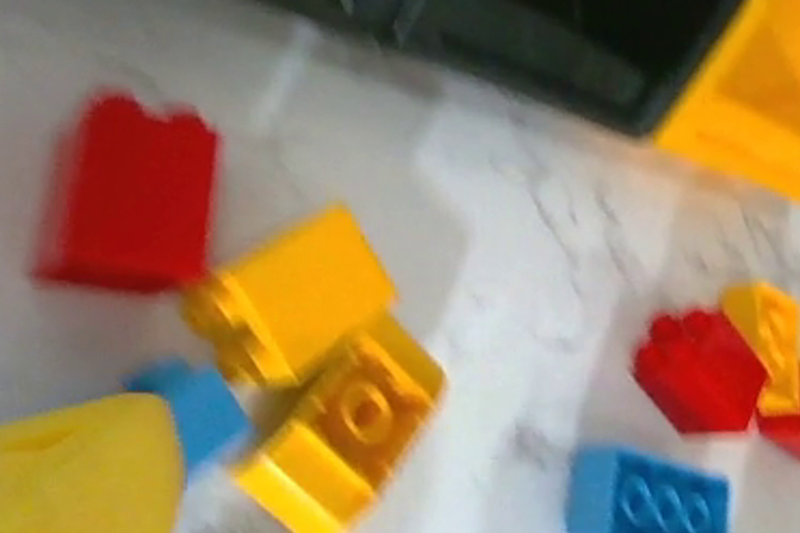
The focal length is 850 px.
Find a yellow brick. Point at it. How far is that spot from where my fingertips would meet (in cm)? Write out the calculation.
Where the fingertips would meet: at (521, 443), depth ≈ 9.5 cm
Yellow brick: at (272, 311), depth ≈ 20.8 cm
Forward = object depth - fingertip depth = 20.8 - 9.5 = 11.3 cm
Right of the fingertips ≈ -6.0 cm
Down from the fingertips ≈ 0.3 cm
Total distance = √(forward² + right² + down²) = √(11.3² + (-6.0)² + 0.3²) = 12.8 cm
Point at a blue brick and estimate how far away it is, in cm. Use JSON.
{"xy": [632, 497], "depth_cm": 28.9}
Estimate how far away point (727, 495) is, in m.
0.316
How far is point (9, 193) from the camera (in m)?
0.204
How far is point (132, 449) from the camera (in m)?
0.085
